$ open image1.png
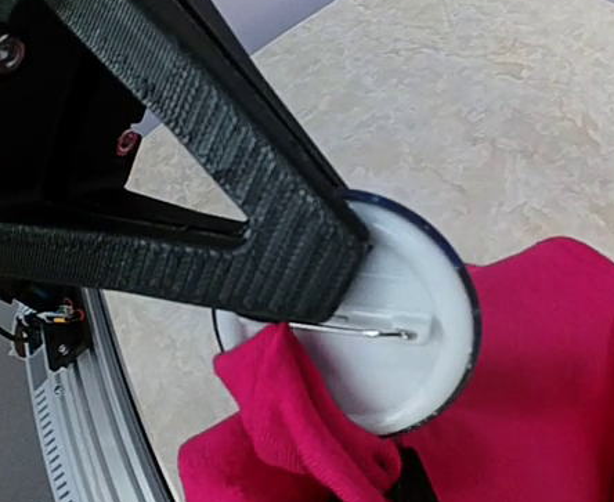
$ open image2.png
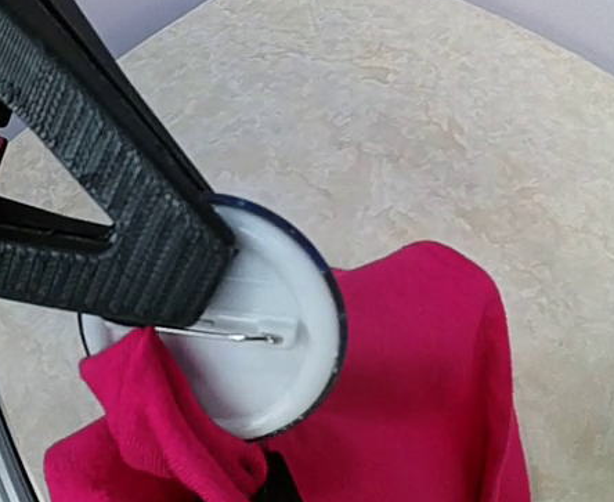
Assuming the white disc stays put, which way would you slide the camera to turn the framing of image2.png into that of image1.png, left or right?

left

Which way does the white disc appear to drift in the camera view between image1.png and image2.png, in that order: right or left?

left

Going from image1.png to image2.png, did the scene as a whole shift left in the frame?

yes

